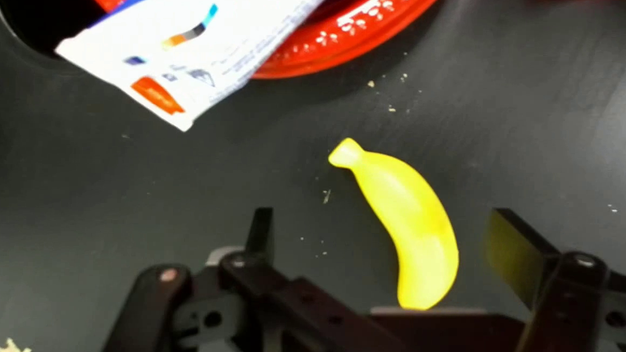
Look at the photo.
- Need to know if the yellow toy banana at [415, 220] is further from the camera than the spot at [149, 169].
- No
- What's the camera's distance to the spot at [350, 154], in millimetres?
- The spot at [350, 154] sits about 197 mm away.
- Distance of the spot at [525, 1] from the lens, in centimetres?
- Its depth is about 18.1 cm.
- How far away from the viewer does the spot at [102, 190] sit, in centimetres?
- That's 23.3 cm.
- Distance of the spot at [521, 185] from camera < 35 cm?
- Yes
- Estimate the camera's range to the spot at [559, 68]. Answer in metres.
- That's 0.186 m.
